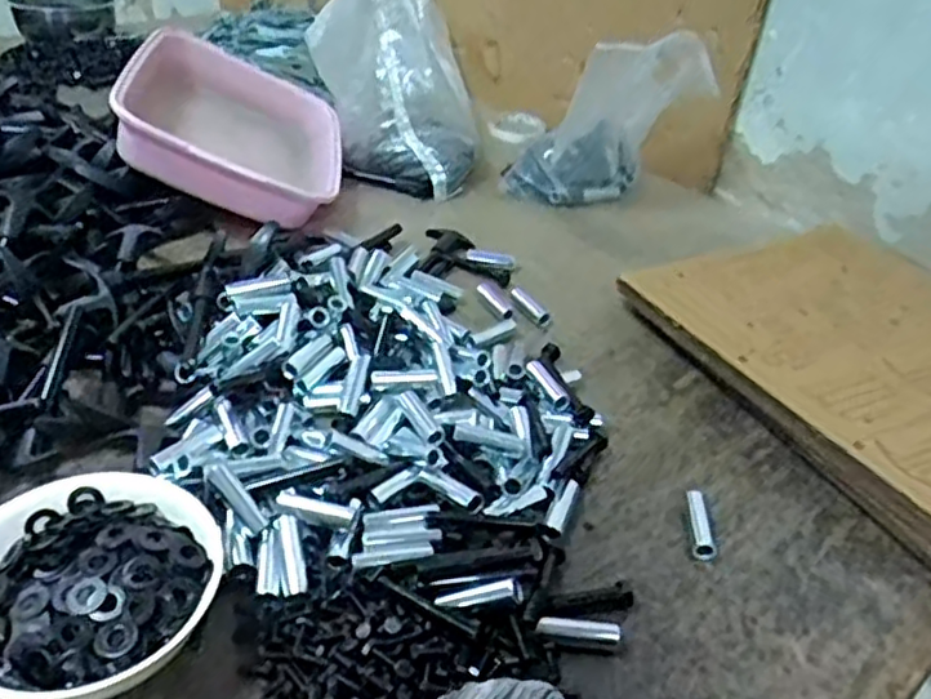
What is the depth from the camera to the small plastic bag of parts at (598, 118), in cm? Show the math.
Edge pixels: (694, 32), (533, 198)
True size across the line of sight ≈ 26.4 cm
Size in the image = √((694 − 533)² + (198 − 32)²) = 231 px
Focal length ≈ 810 px
Depth = focal length × true size ÷ size in the image = 810 × 26.4 ÷ 231 = 92.6 cm
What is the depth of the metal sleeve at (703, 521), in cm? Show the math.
Edge pixels: (697, 489), (705, 561)
True size across the line of sight ≈ 4.9 cm
Size in the image = √((705 − 697)² + (561 − 489)²) = 72 px
Depth = focal length × true size ÷ size in the image = 810 × 4.9 ÷ 72 = 55.1 cm
